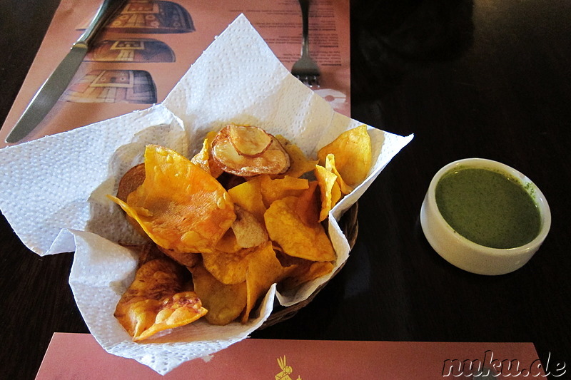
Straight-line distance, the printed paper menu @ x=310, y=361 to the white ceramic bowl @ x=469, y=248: fourteen centimetres.
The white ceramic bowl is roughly ten centimetres across.
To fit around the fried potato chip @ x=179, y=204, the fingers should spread six centimetres.
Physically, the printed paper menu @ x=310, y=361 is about thirty-eight centimetres in length.
